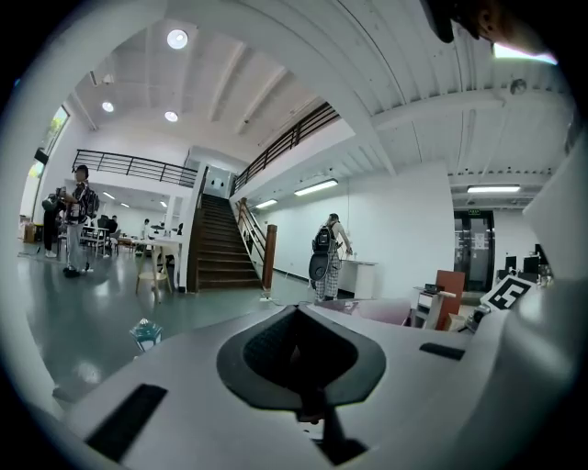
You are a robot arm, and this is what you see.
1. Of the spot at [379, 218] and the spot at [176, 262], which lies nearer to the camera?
the spot at [176, 262]
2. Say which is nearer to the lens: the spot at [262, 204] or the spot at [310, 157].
the spot at [310, 157]
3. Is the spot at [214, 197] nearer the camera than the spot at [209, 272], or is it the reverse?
the spot at [209, 272]
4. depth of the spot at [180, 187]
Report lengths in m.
4.46 meters
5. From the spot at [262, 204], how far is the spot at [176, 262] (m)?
3.28 meters
